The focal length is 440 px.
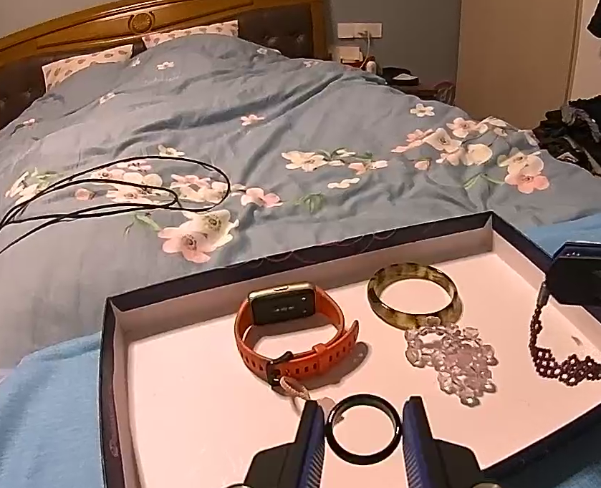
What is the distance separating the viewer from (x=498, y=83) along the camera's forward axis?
7.048 feet

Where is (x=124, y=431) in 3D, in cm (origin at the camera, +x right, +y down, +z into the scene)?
(-9.6, 9.5, 20.5)

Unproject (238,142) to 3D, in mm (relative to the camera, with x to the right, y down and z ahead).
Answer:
(-142, -229, 975)

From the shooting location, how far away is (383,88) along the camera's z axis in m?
1.160

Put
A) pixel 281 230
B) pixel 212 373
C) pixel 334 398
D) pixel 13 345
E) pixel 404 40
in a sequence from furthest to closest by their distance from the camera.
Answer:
1. pixel 404 40
2. pixel 281 230
3. pixel 13 345
4. pixel 212 373
5. pixel 334 398

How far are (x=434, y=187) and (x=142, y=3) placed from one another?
73.18 inches

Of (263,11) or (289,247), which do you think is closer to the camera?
(289,247)

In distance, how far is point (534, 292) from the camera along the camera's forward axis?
29.3cm

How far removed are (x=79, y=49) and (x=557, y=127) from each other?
6.991ft

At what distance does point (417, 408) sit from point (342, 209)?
576mm

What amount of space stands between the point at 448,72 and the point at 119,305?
8.758ft

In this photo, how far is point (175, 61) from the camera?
1.586m

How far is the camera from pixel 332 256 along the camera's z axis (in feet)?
1.004

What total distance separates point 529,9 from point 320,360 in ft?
7.388

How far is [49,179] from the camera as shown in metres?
0.670

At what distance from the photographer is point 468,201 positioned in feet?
2.248

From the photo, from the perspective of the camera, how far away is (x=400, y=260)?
319 mm

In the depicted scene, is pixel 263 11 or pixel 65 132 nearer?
pixel 65 132

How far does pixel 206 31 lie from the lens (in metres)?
1.850

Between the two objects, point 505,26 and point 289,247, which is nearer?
point 289,247

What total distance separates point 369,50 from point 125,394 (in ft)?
7.953

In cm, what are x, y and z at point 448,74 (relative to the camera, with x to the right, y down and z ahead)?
(87.6, -107.8, 248.4)

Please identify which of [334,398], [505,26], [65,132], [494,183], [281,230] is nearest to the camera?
[334,398]
